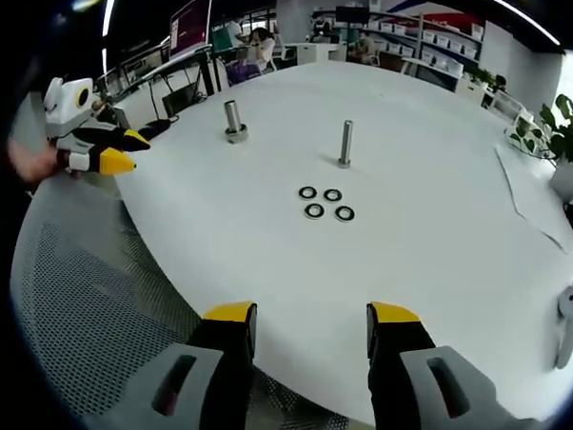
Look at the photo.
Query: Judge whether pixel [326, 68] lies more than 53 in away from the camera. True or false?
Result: False.
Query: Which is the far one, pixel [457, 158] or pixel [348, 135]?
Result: Pixel [457, 158].
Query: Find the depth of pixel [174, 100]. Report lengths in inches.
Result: 63.0 in.
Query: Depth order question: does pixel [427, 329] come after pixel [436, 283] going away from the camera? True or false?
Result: False.
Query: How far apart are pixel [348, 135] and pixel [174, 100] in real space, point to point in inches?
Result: 85.3 in.
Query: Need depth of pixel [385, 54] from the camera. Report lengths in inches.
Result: 117.1 in.
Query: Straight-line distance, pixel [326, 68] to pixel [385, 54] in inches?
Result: 165.4 in.
